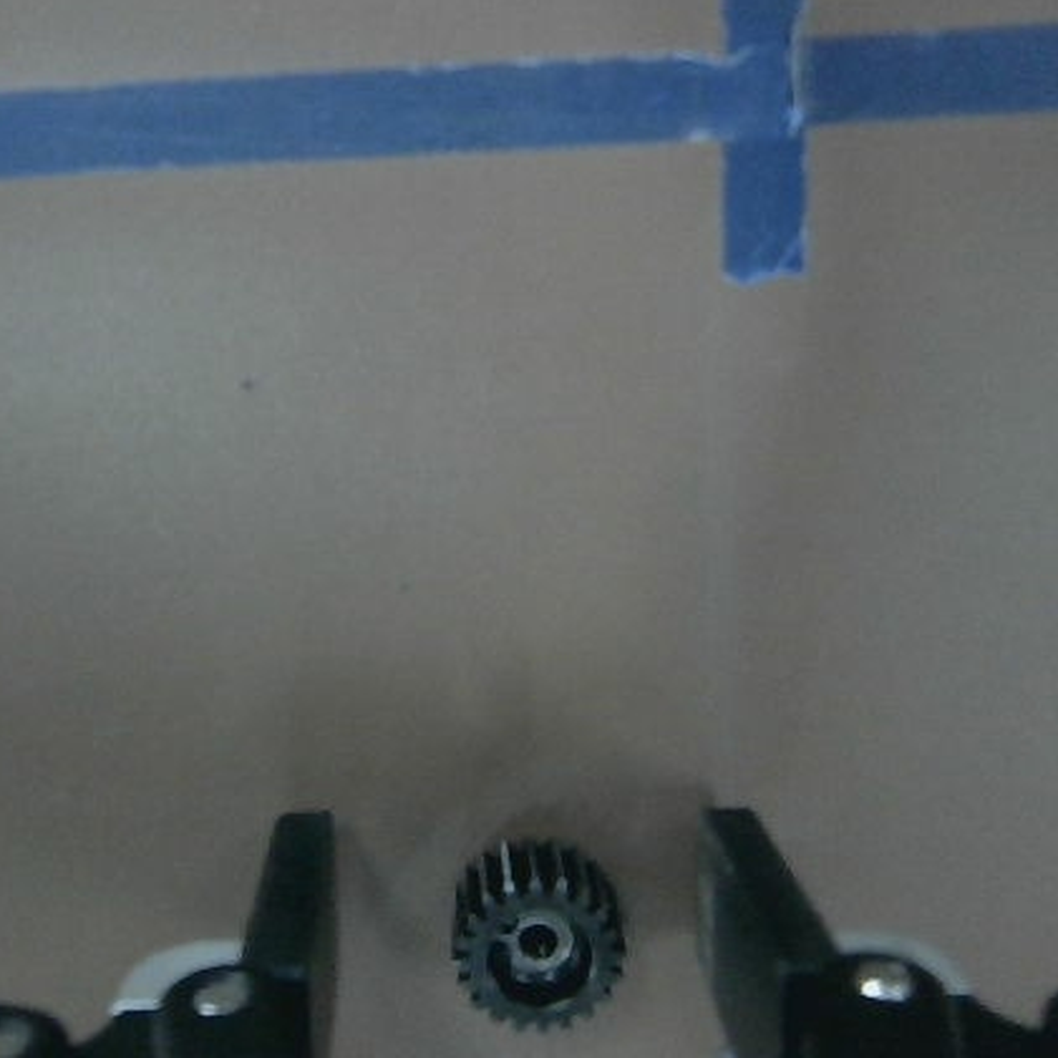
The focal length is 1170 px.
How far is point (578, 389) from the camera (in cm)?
14.4
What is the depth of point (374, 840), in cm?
15.4
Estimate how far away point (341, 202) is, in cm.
14.0
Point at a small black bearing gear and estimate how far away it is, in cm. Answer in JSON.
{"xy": [535, 943], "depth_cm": 15.1}
